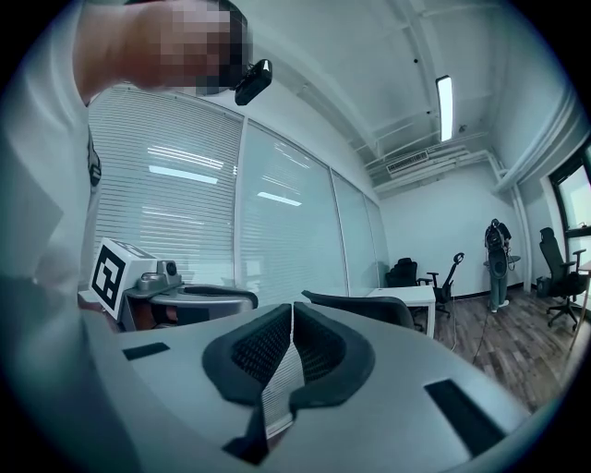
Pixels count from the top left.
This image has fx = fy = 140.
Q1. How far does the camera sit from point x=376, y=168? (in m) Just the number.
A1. 2.87

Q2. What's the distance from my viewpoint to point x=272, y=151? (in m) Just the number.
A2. 1.04

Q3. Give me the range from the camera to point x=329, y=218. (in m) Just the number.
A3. 1.38

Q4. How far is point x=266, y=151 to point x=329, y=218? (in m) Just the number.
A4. 0.84

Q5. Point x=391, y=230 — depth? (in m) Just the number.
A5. 2.93

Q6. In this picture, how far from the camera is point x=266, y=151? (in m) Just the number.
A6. 0.99

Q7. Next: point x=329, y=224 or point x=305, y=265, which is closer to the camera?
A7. point x=305, y=265

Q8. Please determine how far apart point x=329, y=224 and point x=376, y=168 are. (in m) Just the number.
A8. 2.63

